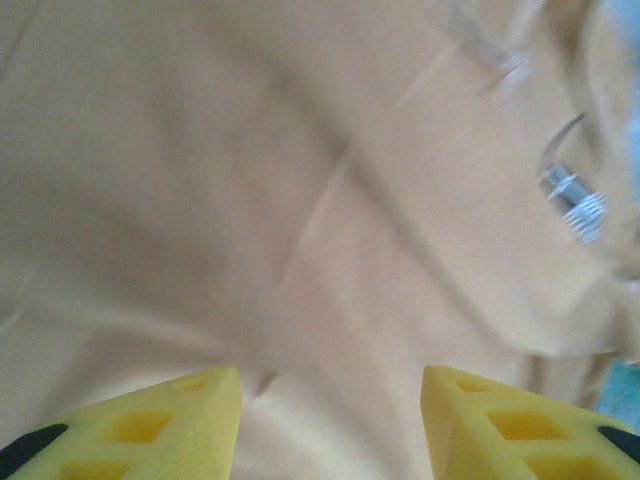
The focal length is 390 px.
Prompt: please estimate depth for pixel (363, 70)
Response: about 134 millimeters

Prompt: Is pixel (117, 348) more than 200 millimeters from where the picture was taken?
Response: no

Prompt: Straight-line distance, pixel (117, 348) to pixel (371, 199)?
Response: about 97 millimeters

Prompt: Camera distance of pixel (15, 207)?
Response: about 91 millimeters

